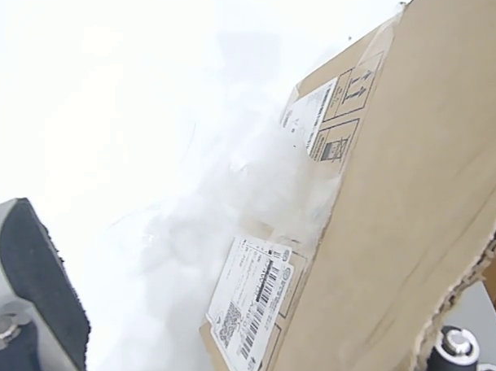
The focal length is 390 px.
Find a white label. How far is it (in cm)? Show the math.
Pixel: (258, 272)
Endpoints: (225, 361), (268, 242)
Size in pixels = √((268 - 225)² + (361 - 242)²) = 127 px
True size ≈ 8.1 cm
Depth = focal length · true size / size in pixels = 390 · 8.1 / 127 = 24.9 cm
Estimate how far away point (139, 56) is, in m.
0.313
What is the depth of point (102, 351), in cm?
31.9
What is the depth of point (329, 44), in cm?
35.0
